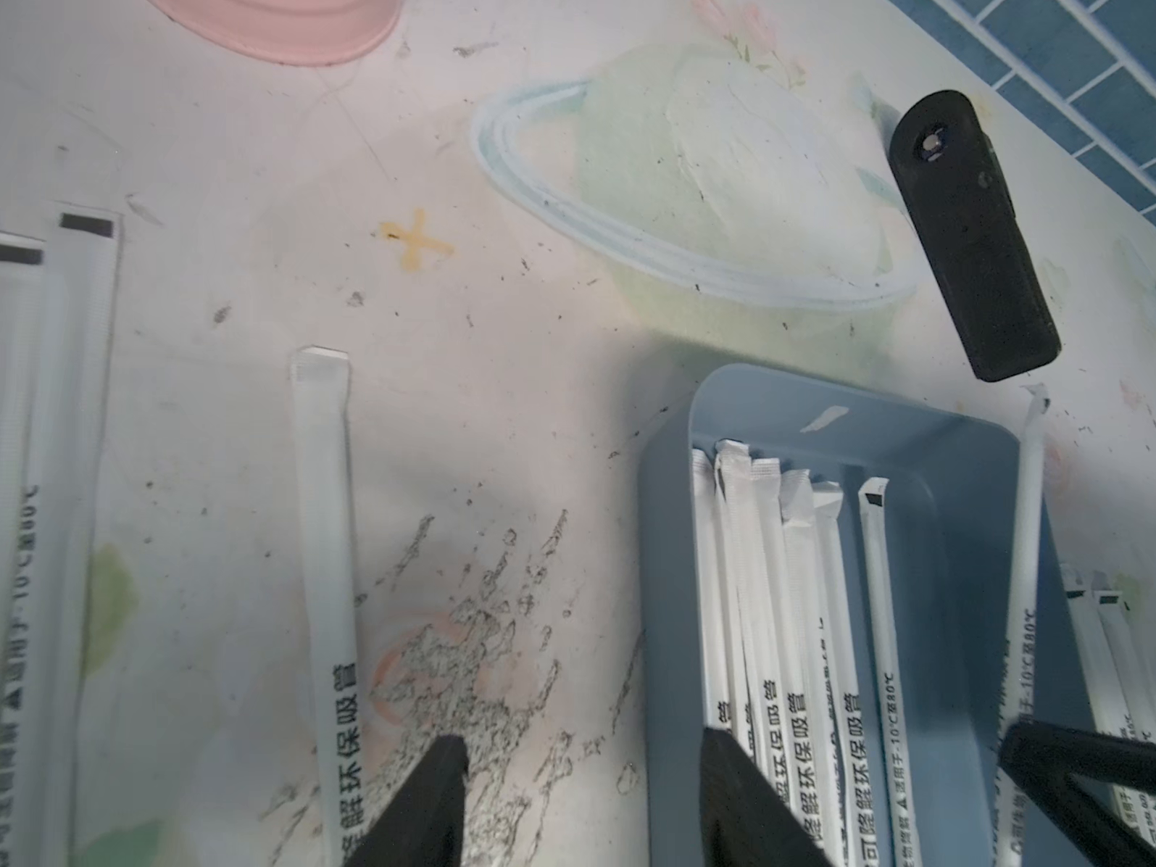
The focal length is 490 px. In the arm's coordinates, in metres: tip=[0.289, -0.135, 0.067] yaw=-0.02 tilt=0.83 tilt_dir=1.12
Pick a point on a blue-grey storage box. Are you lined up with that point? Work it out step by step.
Blue-grey storage box: pixel (947, 457)
Where the gripper would land if lowered straight down: (499, 692)
Error right in the picture ≈ 0.205 m
Error up in the picture ≈ 0.085 m
Picture right, in the arm's axes = (cos(yaw), sin(yaw)) = (cos(-0.02), sin(-0.02)) = (1.000, -0.020)
Picture up, in the arm's axes = (-sin(yaw), cos(yaw)) = (0.020, 1.000)
Move = error right × picture right + error up × picture up = 0.205 × (1.000, -0.020) + 0.085 × (0.020, 1.000) = (0.207, 0.081) m
New position = tip + move = (0.289, -0.135) + (0.207, 0.081) = (0.496, -0.054) m
Distance to move = √(0.207² + 0.081²) = 0.222 m
Lined up (within 0.02 m)? 0.222 ≥ 0.02, so no
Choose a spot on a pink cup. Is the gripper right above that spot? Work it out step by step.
Pink cup: pixel (309, 31)
Where the gripper would land if lowered straight down: (499, 692)
Error right in the picture ≈ -0.074 m
Error up in the picture ≈ 0.191 m
Picture right, in the arm's axes = (cos(yaw), sin(yaw)) = (cos(-0.02), sin(-0.02)) = (1.000, -0.020)
Picture up, in the arm's axes = (-sin(yaw), cos(yaw)) = (0.020, 1.000)
Move = error right × picture right + error up × picture up = -0.074 × (1.000, -0.020) + 0.191 × (0.020, 1.000) = (-0.070, 0.192) m
New position = tip + move = (0.289, -0.135) + (-0.070, 0.192) = (0.219, 0.057) m
Distance to move = √((-0.070)² + 0.192²) = 0.204 m
Lined up (within 0.02 m)? 0.204 ≥ 0.02, so no
